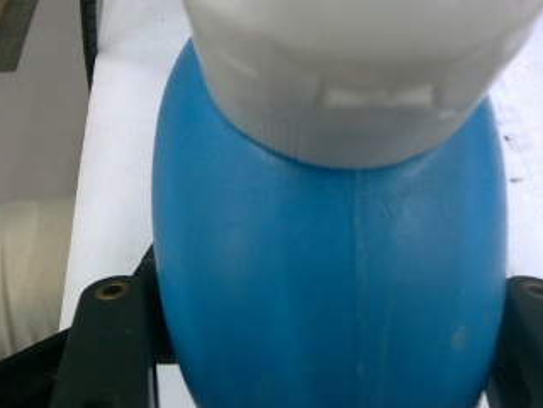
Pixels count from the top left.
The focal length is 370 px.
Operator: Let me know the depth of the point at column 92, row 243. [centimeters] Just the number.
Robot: 23.1
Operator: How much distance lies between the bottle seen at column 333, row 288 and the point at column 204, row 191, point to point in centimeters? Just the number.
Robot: 2.7
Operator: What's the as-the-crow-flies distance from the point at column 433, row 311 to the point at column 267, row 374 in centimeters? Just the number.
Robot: 2.9
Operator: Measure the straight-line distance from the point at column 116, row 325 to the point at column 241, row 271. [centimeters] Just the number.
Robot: 2.5
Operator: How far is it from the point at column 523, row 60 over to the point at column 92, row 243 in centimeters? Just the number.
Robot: 33.2
